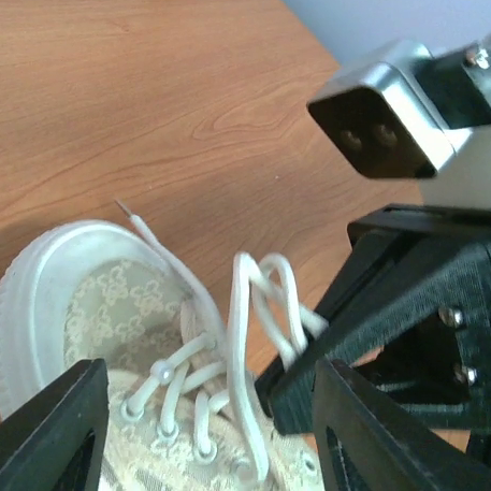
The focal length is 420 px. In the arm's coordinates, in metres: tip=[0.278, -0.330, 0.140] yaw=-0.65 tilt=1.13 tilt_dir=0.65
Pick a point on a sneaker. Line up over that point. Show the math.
Sneaker: pixel (91, 291)
Where the gripper would land: (101, 443)
Gap right in the image ≈ -0.015 m
Gap up in the image ≈ 0.058 m
Image right, in the arm's axes = (cos(yaw), sin(yaw)) = (cos(-0.65), sin(-0.65)) = (0.796, -0.605)
Image up, in the arm's axes = (-sin(yaw), cos(yaw)) = (0.605, 0.796)
Move = gap right × image right + gap up × image up = -0.015 × (0.796, -0.605) + 0.058 × (0.605, 0.796) = (0.023, 0.055) m
Goal = tip + move = (0.278, -0.330) + (0.023, 0.055) = (0.301, -0.275) m
Length of the move = √(0.023² + 0.055²) = 0.060 m
Lined up to begin with (within 0.02 m)? 0.060 ≥ 0.02, so no
